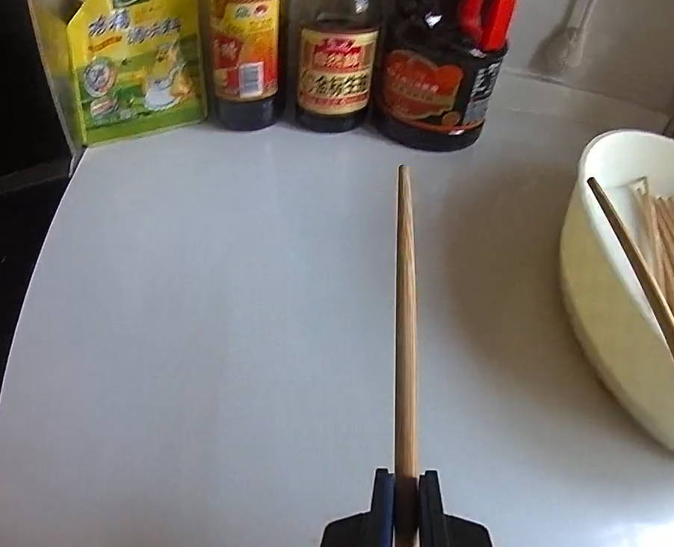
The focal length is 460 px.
Is the surface at (331, 195) nearer the camera than the surface at (649, 340), or is it the reverse?
surface at (649, 340)
Give a pixel on a chopstick, and its distance along the optical axis in cm. Write skip for anything that's not in the picture.
(406, 331), 14.5 centimetres
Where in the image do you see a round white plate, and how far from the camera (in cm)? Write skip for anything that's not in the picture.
skip
Where in the image do you see the cream oval basin, and how far from the camera (in cm)? Write skip for anything that's not in the picture.
(586, 285), 23.9 centimetres
